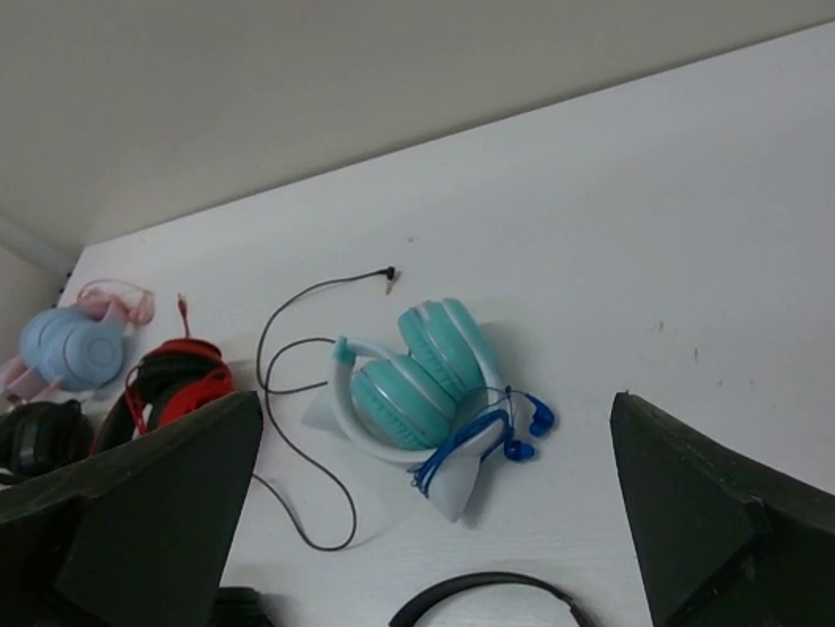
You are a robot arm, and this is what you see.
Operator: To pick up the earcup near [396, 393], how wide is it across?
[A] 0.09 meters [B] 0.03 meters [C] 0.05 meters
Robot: [C]
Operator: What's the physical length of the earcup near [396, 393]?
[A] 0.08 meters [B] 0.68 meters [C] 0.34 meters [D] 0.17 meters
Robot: [A]
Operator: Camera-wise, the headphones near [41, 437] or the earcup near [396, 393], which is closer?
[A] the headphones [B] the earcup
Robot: [B]
